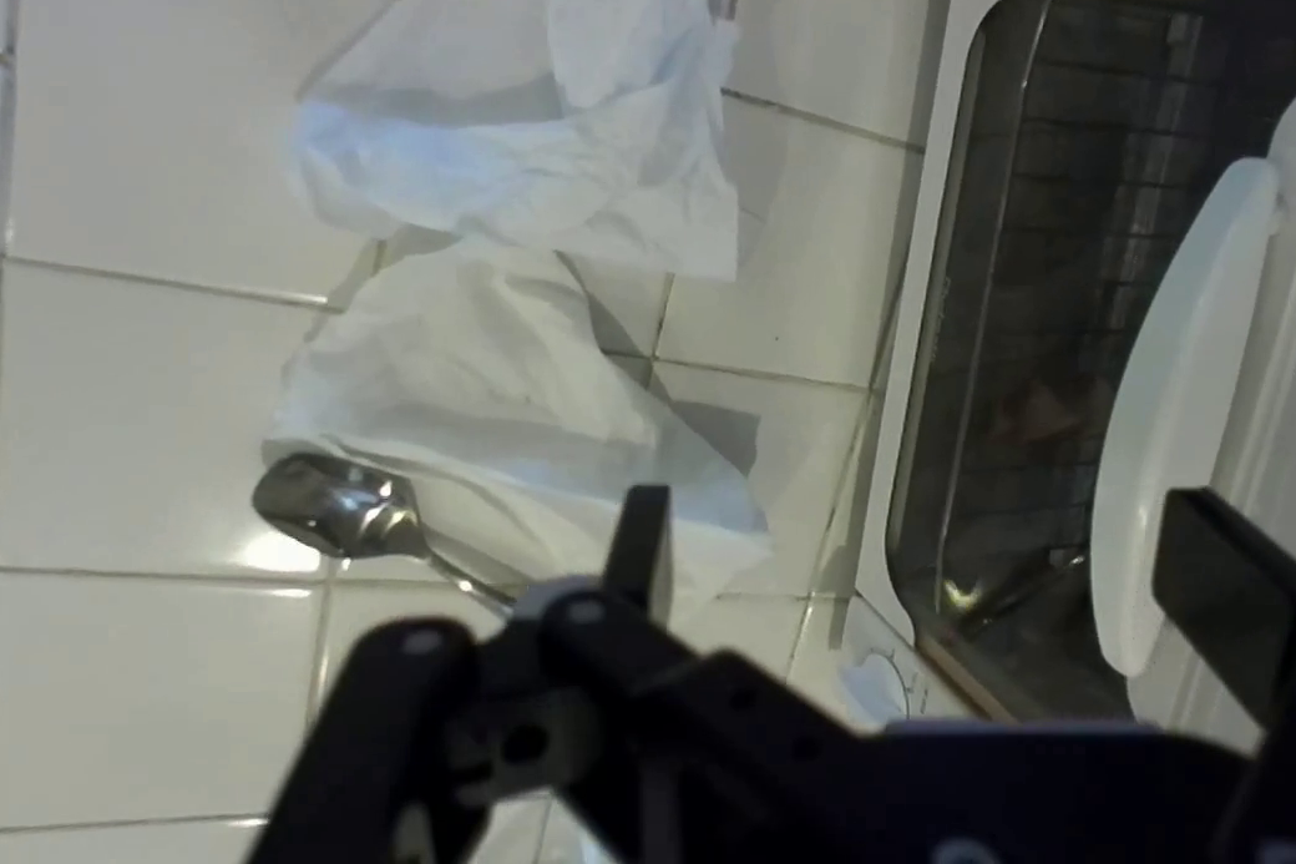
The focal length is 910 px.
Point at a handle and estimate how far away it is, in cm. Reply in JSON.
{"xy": [1164, 427], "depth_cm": 23.0}
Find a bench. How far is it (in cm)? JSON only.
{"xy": [135, 427], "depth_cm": 32.6}
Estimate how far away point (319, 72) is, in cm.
31.1
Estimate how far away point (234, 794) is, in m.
0.384
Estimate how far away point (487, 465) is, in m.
0.351
